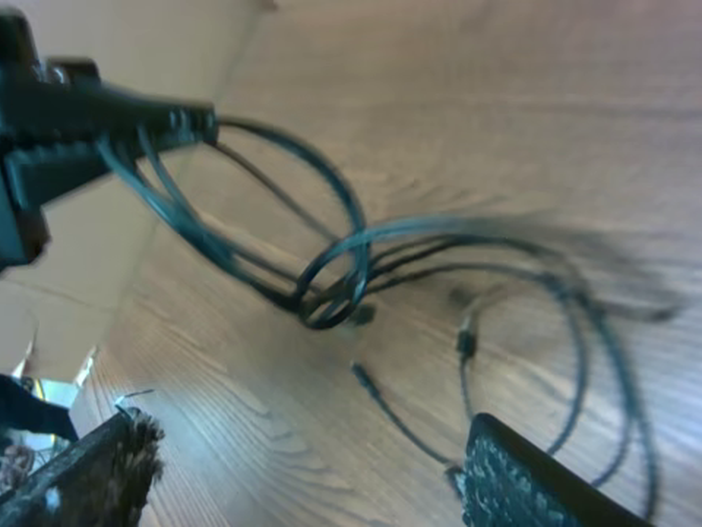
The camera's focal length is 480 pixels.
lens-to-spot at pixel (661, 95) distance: 36.7cm
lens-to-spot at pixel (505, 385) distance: 36.5cm
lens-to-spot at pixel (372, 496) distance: 39.9cm
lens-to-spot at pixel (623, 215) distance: 35.4cm
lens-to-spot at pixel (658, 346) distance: 31.5cm
